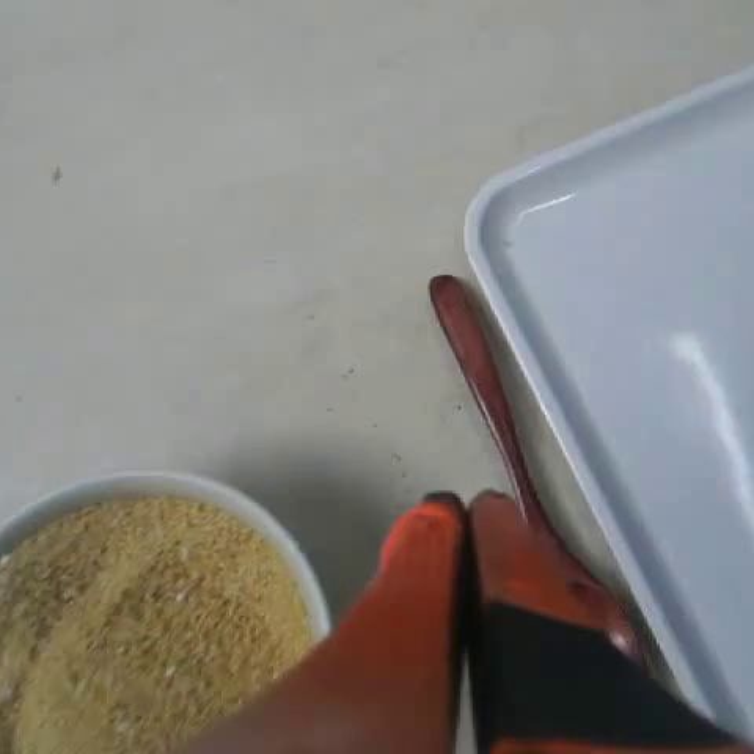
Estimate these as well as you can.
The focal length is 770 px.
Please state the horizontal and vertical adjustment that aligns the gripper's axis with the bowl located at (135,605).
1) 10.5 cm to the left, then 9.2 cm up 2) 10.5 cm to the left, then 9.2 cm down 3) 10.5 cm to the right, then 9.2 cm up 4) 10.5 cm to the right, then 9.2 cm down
2
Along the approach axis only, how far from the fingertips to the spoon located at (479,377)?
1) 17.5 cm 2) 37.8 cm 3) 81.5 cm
1
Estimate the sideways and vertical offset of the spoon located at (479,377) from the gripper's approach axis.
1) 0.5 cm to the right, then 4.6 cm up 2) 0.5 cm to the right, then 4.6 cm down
2
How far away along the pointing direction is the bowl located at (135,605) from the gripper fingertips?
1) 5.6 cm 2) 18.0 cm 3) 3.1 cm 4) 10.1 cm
4
